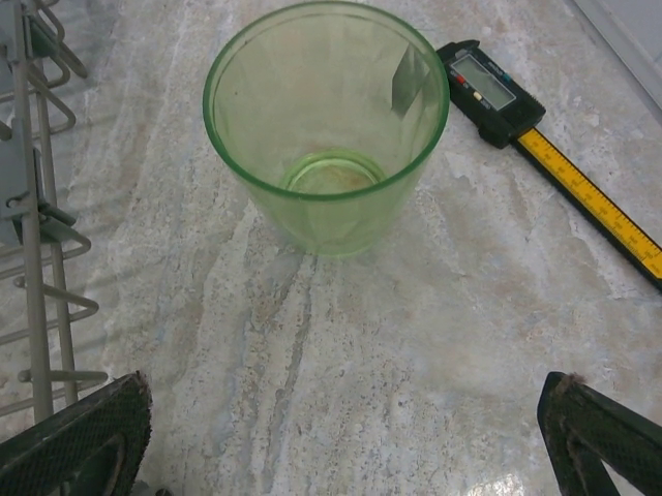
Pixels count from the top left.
<question>Of the rack at (31, 269) and the counter at (414, 341), is the latter farther from the camera?</question>
<answer>yes</answer>
<question>How far into the scene is point (168, 221), counting from the camera?</question>
<answer>The z-distance from the camera to point (168, 221) is 22.2 cm.</answer>
<question>Which of point (7, 324) and point (540, 99) is at the front, depth-wise?</question>
<answer>Comparing point (7, 324) with point (540, 99), the nearer to the camera is point (7, 324).</answer>
<question>Is point (438, 150) more remote from the camera than point (527, 385)?</question>
<answer>yes</answer>
